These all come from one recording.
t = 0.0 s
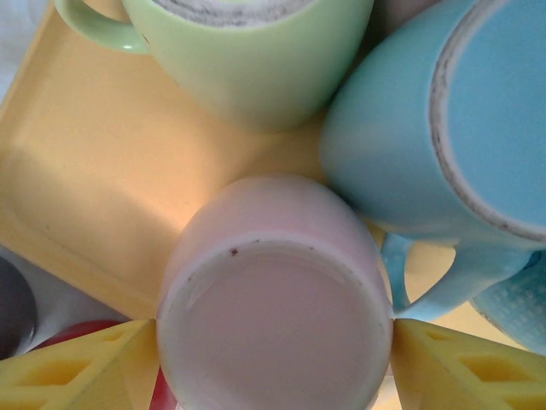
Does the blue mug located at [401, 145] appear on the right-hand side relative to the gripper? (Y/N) Y
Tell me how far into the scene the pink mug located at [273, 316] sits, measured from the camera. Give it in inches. 3.0 inches
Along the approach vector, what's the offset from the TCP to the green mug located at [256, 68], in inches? 0.8 inches
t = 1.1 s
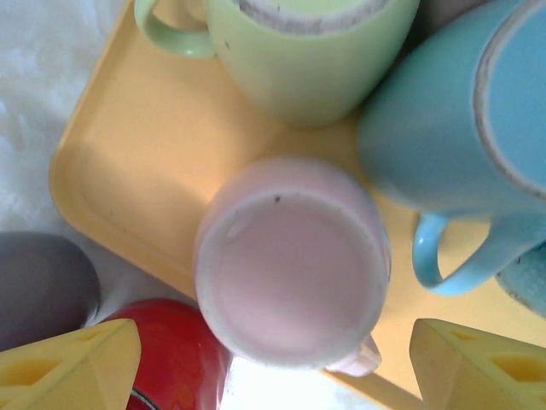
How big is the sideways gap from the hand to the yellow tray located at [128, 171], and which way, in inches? Left 3.4 inches
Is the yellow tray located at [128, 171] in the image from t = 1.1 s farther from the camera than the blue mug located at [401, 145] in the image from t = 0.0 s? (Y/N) Y
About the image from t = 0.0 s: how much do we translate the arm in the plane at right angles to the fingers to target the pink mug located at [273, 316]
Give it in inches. Left 0.0 inches, up 0.7 inches
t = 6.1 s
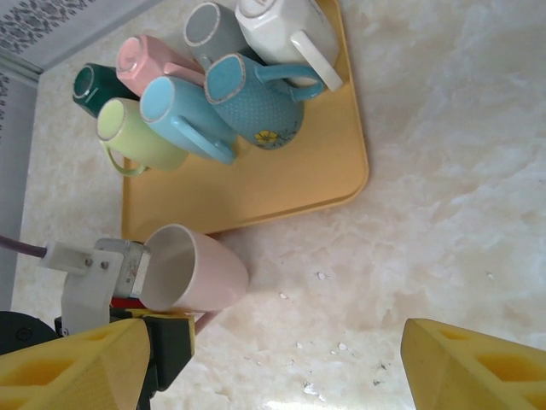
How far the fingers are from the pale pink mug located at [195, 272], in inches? 8.6 inches
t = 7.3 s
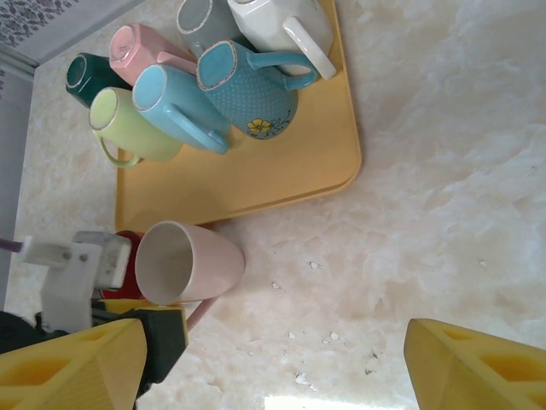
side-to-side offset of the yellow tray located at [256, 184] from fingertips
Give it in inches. Left 0.8 inches
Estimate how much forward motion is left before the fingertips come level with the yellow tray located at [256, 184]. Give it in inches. 12.2 inches
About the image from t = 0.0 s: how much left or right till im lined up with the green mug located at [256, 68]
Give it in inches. Left 0.2 inches
